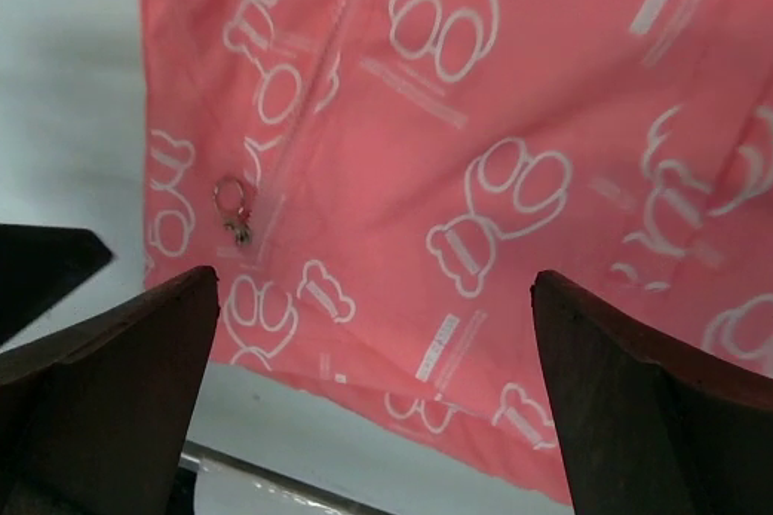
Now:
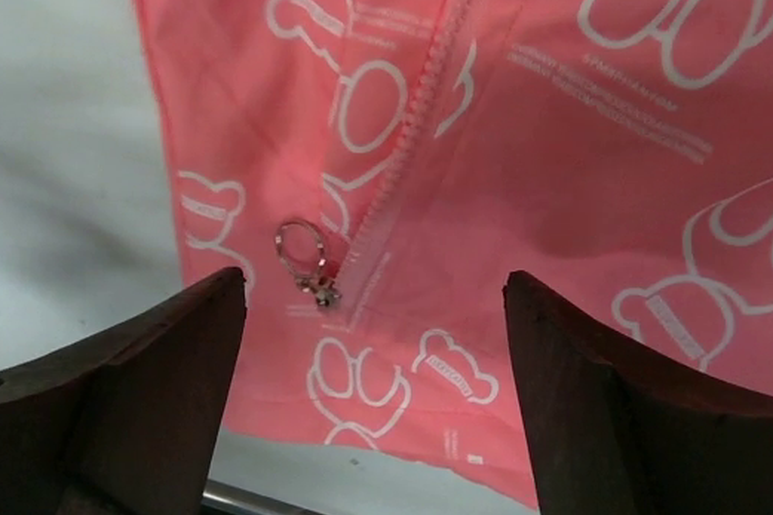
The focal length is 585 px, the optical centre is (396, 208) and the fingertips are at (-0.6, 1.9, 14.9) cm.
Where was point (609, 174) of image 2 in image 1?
[415, 139]
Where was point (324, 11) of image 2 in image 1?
[257, 34]
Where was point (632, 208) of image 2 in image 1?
[431, 164]
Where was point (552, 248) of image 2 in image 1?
[386, 195]
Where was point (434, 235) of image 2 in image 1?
[313, 185]
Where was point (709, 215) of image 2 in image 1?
[477, 171]
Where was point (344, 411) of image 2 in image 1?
[248, 337]
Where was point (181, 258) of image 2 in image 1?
[145, 196]
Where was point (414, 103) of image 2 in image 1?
[304, 91]
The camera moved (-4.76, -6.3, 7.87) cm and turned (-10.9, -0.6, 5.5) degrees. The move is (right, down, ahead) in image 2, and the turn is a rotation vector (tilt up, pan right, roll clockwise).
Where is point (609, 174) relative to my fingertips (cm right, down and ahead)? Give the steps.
Match in image 1: (415, 139)
Lens distortion: small
Without the rotation = (415, 139) rotated by (10.9, 0.6, -5.5) degrees = (410, 20)
Parallax in x = 410 − 609 = -199 px
Pixels from centre = 410 − 396 = 14 px
Depth = (focal length × move right − pixels from centre × move ahead) ÷ parallax = (585 × (-4.76) − 14 × 7.87) ÷ (-199) = (-2784.6 − 110.18) ÷ (-199) = -2894.78 ÷ (-199) = 14.5 cm
Right of the camera = (x − centre x) × depth ÷ focal length = (609 − 396) × 14.5 ÷ 585 = 5.3 cm
Down from the camera = (y − centre y) × depth ÷ focal length = (174 − 208) × 14.5 ÷ 585 = -0.8 cm
From the fingertips = (right, down, depth) − fingertips = (5.3, -0.8, 14.5) − (-0.6, 1.9, 14.9) = (5.9, -2.7, -0.4) cm
Would the fingertips close on that exact spot? no
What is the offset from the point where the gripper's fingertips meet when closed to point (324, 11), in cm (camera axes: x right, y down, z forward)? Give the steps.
Match in image 1: (257, 34)
Lens distortion: small
Without the rotation = (257, 34) rotated by (10.9, 0.6, -5.5) degrees = (230, -80)
Parallax in x = 230 − 324 = -94 px
Pixels from centre = 230 − 396 = -166 px
Depth = (focal length × move right − pixels from centre × move ahead) ÷ parallax = (585 × (-4.76) − (-166) × 7.87) ÷ (-94) = (-2784.6 − (-1306.42)) ÷ (-94) = -1478.18 ÷ (-94) = 15.7 cm
Right of the camera = (x − centre x) × depth ÷ focal length = (324 − 396) × 15.7 ÷ 585 = -1.9 cm
Down from the camera = (y − centre y) × depth ÷ focal length = (11 − 208) × 15.7 ÷ 585 = -5.3 cm
From the fingertips = (right, down, depth) − fingertips = (-1.9, -5.3, 15.7) − (-0.6, 1.9, 14.9) = (-1.3, -7.2, 0.8) cm
Would the fingertips close on that exact spot? no
